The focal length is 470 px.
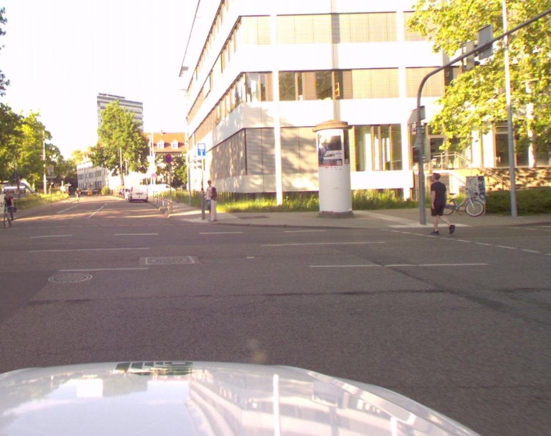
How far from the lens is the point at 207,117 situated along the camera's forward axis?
50670 mm

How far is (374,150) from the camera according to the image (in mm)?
34247

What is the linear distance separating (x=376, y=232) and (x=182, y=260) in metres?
8.71

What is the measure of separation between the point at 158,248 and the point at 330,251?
4075mm

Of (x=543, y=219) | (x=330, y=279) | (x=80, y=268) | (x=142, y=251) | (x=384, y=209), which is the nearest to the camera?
(x=330, y=279)

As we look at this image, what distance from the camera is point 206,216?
2436 centimetres

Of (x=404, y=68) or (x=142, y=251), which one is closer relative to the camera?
(x=142, y=251)

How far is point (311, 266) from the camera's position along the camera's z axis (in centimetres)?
917

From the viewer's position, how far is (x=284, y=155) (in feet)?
107

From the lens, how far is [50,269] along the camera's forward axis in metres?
8.46

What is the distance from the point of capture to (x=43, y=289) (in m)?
6.74

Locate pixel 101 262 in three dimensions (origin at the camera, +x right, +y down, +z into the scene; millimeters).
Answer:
(-3566, 938, 9184)

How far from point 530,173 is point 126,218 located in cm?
2283

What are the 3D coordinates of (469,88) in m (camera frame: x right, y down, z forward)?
(8.26, -5.84, 23.98)

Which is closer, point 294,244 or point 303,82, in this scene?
point 294,244

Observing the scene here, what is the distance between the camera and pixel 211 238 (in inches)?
568

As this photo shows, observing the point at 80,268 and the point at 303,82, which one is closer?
the point at 80,268

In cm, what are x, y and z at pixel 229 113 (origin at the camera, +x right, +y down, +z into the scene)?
(-376, -816, 3733)

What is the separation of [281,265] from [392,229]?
9684 millimetres

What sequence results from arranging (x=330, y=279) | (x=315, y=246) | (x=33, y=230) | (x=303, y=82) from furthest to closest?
(x=303, y=82), (x=33, y=230), (x=315, y=246), (x=330, y=279)

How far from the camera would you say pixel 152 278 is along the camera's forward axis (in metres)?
7.63

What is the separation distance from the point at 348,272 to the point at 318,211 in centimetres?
1655

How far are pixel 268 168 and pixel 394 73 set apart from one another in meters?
10.5
